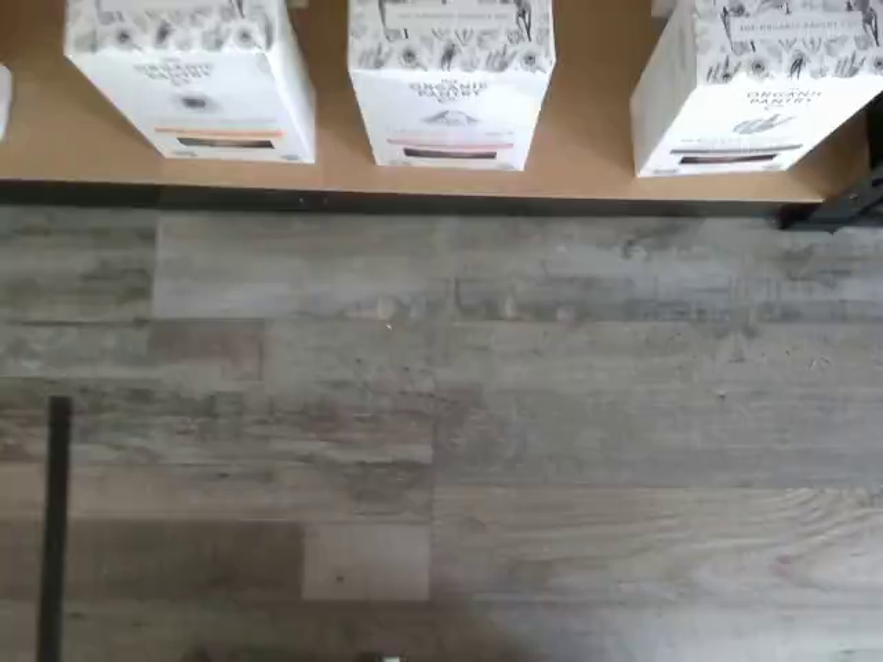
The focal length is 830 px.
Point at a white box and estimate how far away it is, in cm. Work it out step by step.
Position in the image: (451, 75)
Opposite edges: (353, 84), (548, 84)
Span in the image = 548 − 353 = 195 px
Actual span ≈ 11.9 cm
Distance = focal length × actual span / span in the image = 830 × 11.9 / 195 = 50.7 cm
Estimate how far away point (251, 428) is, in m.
0.714
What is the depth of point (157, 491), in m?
0.709
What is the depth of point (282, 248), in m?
0.736
